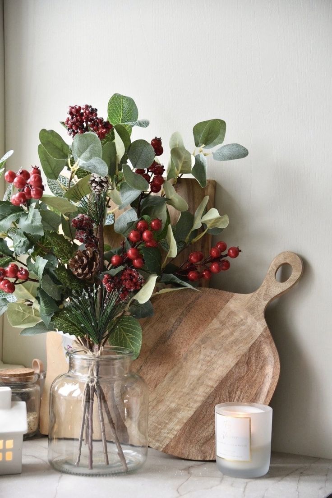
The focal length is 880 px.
1. How far from the frosted glass candle jar at (243, 439) is the small pine cone at (85, 263)? Tell me briefly.
I'd say 0.35 m.
2. How far from the wooden cutting board at (207, 359) is the clear glass jar vase at (98, 415)? Tell me briefly.
I'd say 0.20 m.
3. How far from the point at (307, 78) is the vase rim at (104, 356)? Tell me briefly.
I'd say 0.54 m.
4. How far from the point at (149, 101) is the pine needle sprig at (94, 312)? Tell me briefly.
I'd say 0.42 m.
5. How far from the point at (121, 398) is the point at (41, 217)? Tell me briefly.
I'd say 0.30 m.
